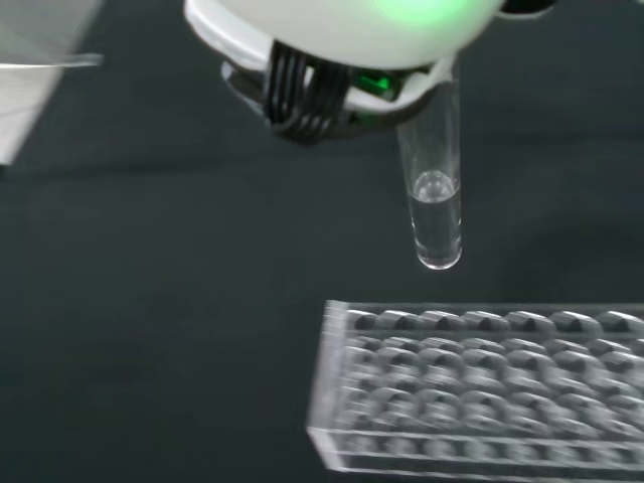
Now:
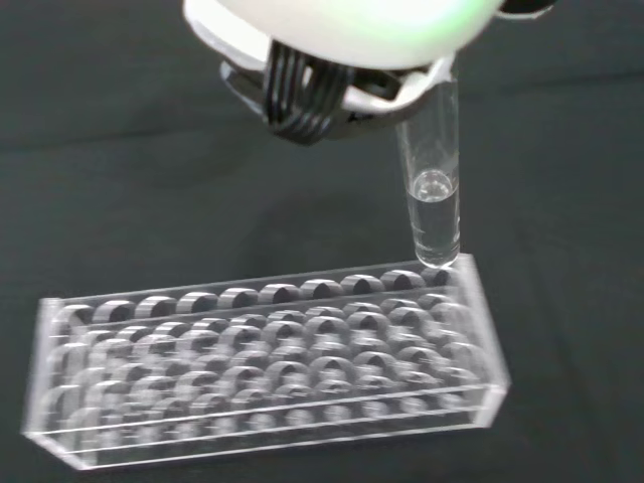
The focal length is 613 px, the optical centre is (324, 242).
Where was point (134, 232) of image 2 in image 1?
[393, 245]
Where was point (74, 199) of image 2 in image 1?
[336, 208]
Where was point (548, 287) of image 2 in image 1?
out of view
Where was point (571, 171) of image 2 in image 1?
out of view
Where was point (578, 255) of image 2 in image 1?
out of view
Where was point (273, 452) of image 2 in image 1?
out of view
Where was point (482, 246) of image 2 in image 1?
out of view
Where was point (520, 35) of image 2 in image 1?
out of view
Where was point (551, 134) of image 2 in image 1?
out of view
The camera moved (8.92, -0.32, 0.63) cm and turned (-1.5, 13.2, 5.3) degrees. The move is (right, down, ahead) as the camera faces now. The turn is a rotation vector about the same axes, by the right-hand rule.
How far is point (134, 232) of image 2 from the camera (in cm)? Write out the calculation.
Match in image 1: (393, 245)
Lens distortion: small
Without the rotation = (393, 245) rotated by (1.5, -13.2, -5.3) degrees = (251, 229)
Shift in x = 251 − 134 = 117 px
Pixels from centre = 251 − 324 = -73 px
Depth = (focal length × move right − pixels from centre × move ahead) ÷ shift = (613 × 8.92 − (-73) × 0.63) ÷ 117 = (5467.96 − (-45.99)) ÷ 117 = 5513.95 ÷ 117 = 47.1 cm
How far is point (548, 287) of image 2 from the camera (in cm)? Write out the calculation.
Match in image 1: out of view, so can't triangulate
Depth by eye ≈ 43.7 cm
